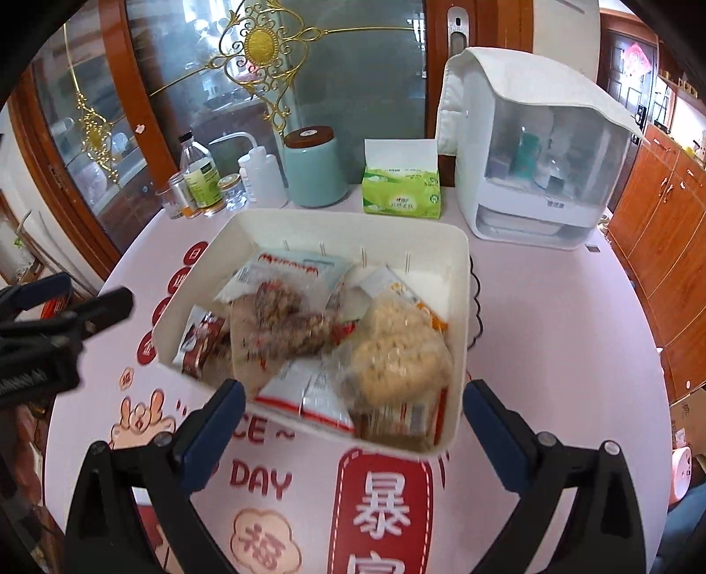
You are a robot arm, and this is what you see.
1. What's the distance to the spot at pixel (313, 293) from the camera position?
279 mm
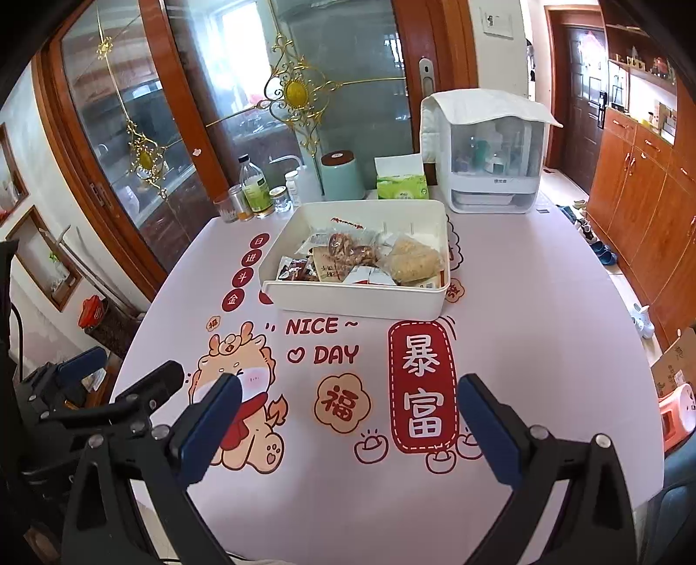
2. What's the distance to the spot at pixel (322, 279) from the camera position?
433 mm
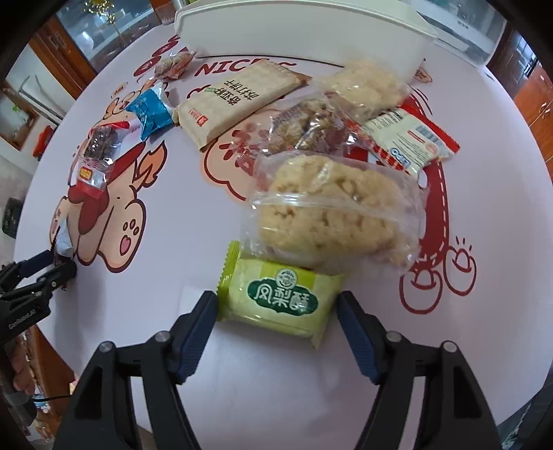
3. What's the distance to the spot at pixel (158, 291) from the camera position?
130 mm
